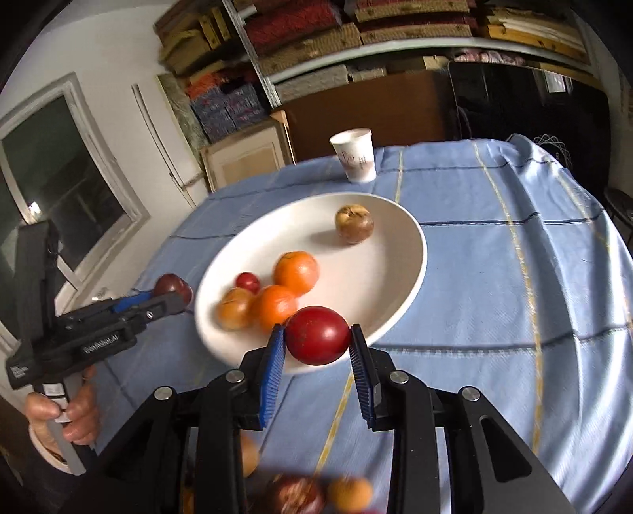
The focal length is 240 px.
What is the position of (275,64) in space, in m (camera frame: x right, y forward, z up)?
(-0.219, 0.907, 1.056)

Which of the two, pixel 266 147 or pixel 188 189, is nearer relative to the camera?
pixel 266 147

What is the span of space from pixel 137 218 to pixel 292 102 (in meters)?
1.116

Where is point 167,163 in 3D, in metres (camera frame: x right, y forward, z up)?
(-0.944, 1.206, 0.661)

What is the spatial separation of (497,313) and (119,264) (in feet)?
4.855

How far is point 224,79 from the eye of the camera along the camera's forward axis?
1154 millimetres

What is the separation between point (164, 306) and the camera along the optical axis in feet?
0.561

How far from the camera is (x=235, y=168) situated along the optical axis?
1.343 meters

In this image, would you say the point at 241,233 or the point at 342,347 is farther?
the point at 241,233

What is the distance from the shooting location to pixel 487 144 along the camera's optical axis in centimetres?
36.0

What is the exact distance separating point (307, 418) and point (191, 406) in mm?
129

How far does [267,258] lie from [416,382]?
27.4 cm

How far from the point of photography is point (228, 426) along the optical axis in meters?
0.055

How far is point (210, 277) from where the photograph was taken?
0.947ft

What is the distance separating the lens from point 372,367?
0.086 m

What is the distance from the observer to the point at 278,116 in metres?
1.090

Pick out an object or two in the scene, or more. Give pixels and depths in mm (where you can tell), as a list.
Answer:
- window [52,185]
- blue checked tablecloth [514,276]: 182 mm

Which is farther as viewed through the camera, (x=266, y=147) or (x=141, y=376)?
(x=266, y=147)
